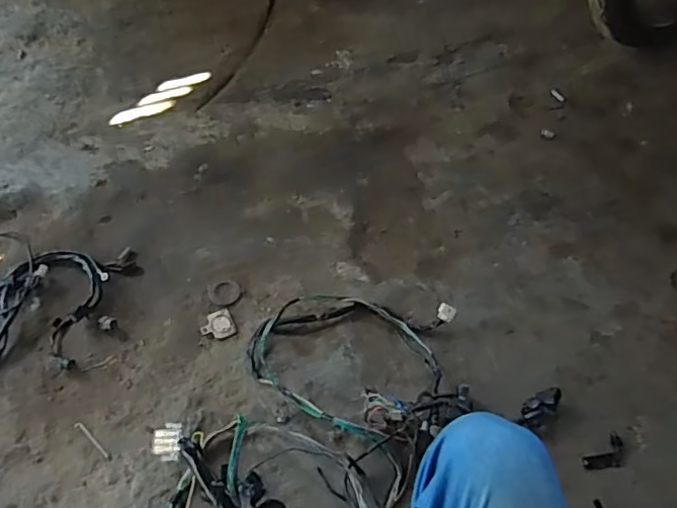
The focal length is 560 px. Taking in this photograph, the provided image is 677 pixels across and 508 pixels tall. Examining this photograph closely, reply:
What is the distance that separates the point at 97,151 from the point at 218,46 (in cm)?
42.4

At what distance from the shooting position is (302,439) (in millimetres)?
826

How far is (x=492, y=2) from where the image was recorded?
1.595m

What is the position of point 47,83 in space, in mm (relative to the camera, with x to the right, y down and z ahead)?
(-658, -385, 1248)

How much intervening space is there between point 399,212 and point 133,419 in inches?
24.06

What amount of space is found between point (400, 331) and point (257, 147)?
1.681 feet

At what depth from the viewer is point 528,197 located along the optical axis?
114.6 cm

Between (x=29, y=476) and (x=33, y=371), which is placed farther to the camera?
(x=33, y=371)

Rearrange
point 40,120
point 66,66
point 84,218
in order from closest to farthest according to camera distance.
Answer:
point 84,218 < point 40,120 < point 66,66

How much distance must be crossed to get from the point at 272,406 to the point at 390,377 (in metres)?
0.190

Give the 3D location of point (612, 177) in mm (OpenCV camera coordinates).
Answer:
(577, -161, 1214)

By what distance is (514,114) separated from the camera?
1303mm

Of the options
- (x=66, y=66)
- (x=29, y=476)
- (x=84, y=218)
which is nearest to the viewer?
(x=29, y=476)

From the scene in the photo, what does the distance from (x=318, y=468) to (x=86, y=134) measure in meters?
0.825

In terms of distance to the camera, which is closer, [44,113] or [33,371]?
[33,371]

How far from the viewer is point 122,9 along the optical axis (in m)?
1.428

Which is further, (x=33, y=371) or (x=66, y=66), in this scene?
(x=66, y=66)

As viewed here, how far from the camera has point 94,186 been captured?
1082mm

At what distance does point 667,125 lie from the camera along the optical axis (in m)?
1.295

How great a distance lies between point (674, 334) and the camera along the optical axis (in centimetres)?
97.1

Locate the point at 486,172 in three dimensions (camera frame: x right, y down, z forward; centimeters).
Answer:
(30.7, -17.0, 119.0)

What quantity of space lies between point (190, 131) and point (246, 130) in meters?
0.119

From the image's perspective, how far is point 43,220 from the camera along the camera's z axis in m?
1.032
